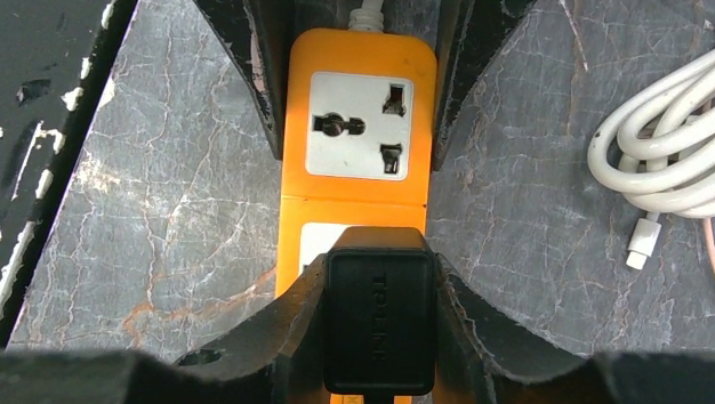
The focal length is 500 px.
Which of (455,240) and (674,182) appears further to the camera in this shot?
(455,240)

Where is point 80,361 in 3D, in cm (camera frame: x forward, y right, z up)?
(3.5, -1.9, -1.1)

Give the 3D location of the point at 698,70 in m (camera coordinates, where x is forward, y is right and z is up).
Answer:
(0.185, 0.134, 0.052)

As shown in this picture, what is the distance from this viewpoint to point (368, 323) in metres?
0.12

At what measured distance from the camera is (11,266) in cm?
19.2

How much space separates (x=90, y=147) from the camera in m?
0.19

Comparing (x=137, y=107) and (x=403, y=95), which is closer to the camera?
(x=403, y=95)

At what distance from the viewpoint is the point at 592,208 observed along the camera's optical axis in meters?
0.20

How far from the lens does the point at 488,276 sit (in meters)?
0.20

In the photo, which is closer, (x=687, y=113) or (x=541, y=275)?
(x=687, y=113)

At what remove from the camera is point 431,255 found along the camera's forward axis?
0.12 m

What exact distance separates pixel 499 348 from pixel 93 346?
17.5cm

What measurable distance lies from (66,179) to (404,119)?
0.424ft

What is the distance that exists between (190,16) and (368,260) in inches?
5.00

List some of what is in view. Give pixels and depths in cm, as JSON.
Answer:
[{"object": "orange socket strip", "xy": [359, 126], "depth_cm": 16.3}]

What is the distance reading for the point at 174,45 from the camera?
189mm

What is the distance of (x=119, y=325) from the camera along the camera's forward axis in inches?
7.69

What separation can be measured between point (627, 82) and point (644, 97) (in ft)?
0.04
